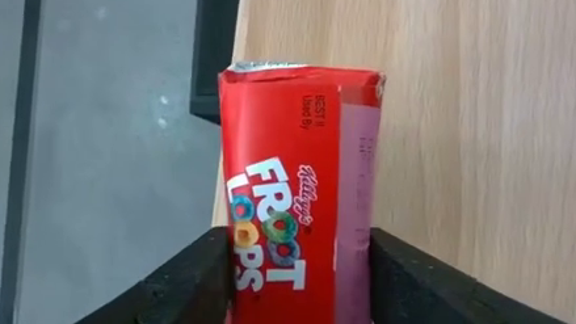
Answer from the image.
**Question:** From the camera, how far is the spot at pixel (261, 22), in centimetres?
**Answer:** 23 centimetres.

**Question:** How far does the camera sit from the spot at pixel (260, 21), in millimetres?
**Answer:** 226 millimetres.

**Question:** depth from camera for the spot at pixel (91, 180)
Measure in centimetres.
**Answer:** 138 centimetres.

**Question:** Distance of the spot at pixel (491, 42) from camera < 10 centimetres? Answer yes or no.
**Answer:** No.

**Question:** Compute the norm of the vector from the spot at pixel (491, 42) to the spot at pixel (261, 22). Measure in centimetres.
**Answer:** 11 centimetres.

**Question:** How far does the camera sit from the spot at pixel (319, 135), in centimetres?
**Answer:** 9 centimetres.

